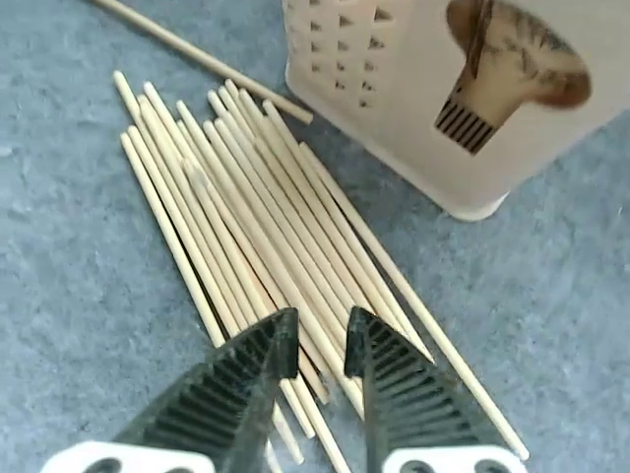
Comparing how far pixel <581, 158> and pixel <380, 77> are from the camera, the farther is pixel <581, 158>.
Seen from the camera, of pixel <418, 173> and the basket at <423, 118> the further one is pixel <418, 173>.
The straight-line distance between the basket at <423, 118> and pixel <81, 335> is 193mm.
A string stretched from pixel <418, 173> to pixel <478, 360> would measure 100mm.
